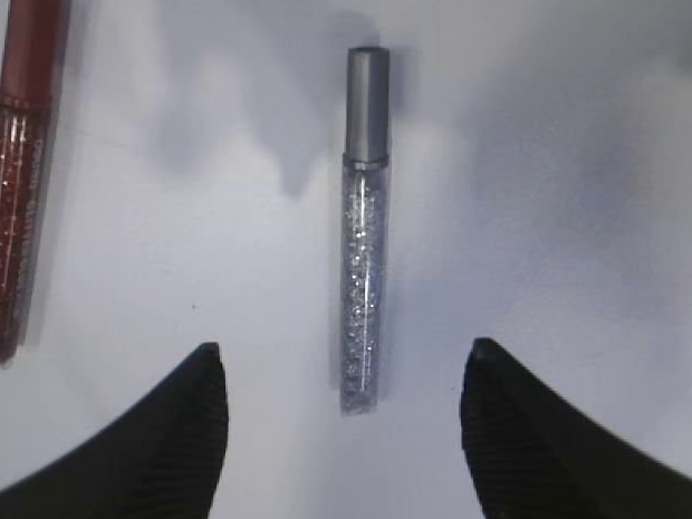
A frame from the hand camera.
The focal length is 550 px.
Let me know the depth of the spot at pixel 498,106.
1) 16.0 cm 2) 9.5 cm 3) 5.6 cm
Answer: 1
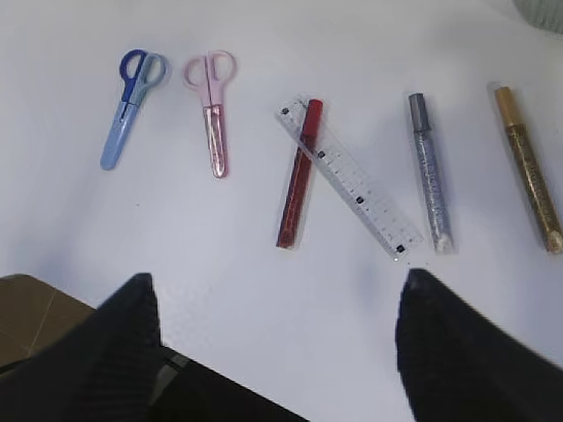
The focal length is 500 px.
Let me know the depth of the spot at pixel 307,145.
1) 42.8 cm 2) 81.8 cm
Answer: 1
